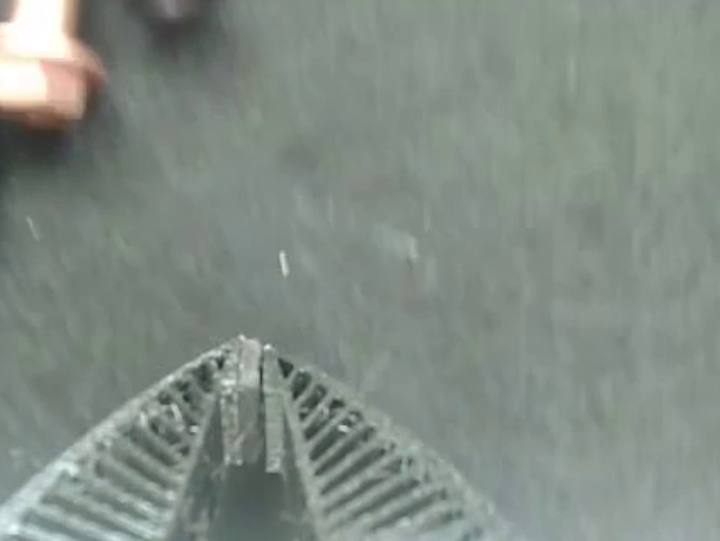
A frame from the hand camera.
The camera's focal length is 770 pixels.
Comparing the spot at pixel (96, 540) with the spot at pixel (147, 24), the nearer to the camera is the spot at pixel (96, 540).
Seen from the camera, the bolt seen at (45, 17) lies at a depth of 12.8cm.
For the spot at pixel (288, 415) versus the spot at pixel (152, 181), closer to the camera is the spot at pixel (288, 415).
The bolt seen at (45, 17) and the spot at pixel (96, 540) sit about 8.9cm from each other.
The camera sees the spot at pixel (154, 361) at a depth of 13.5cm.
The spot at pixel (225, 254) lies at roughly 13.6cm from the camera.
The estimated depth of the spot at pixel (662, 153) from the camera is 13.2cm.
